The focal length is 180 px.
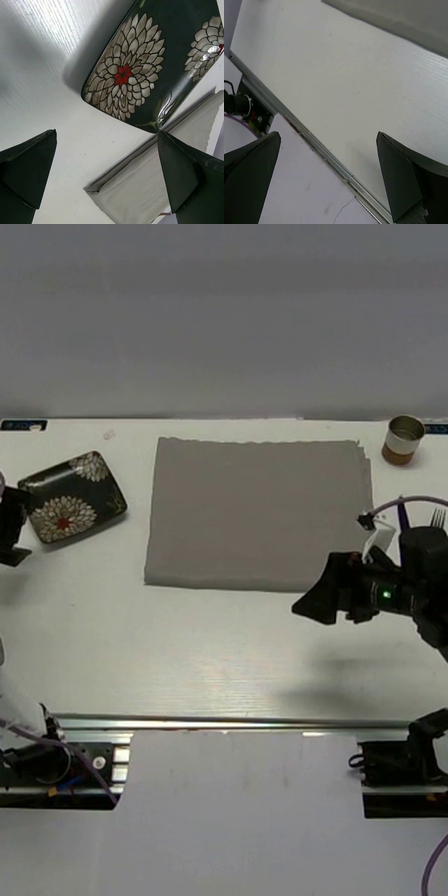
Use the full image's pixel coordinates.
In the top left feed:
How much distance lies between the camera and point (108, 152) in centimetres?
32.0

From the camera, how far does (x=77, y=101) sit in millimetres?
226

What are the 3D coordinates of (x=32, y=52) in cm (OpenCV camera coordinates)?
(-7.3, -5.5, 16.9)

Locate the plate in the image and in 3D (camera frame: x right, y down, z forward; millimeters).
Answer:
(153,61), at (56, -68, 246)

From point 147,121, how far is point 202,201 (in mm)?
230

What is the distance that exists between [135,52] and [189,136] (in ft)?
1.029

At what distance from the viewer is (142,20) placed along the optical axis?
201mm

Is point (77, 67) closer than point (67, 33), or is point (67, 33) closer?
point (67, 33)

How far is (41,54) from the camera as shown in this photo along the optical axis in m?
0.173

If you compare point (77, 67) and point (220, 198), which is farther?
point (77, 67)

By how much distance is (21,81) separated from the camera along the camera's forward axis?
17.7 cm

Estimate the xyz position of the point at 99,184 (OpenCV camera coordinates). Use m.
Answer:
(-0.023, 0.136, 0.342)

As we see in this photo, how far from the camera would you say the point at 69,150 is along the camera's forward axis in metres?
0.265

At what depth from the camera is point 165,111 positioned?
1.012 ft

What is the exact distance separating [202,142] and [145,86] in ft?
1.218

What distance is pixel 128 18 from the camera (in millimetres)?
182

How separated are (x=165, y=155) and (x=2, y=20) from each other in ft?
0.529
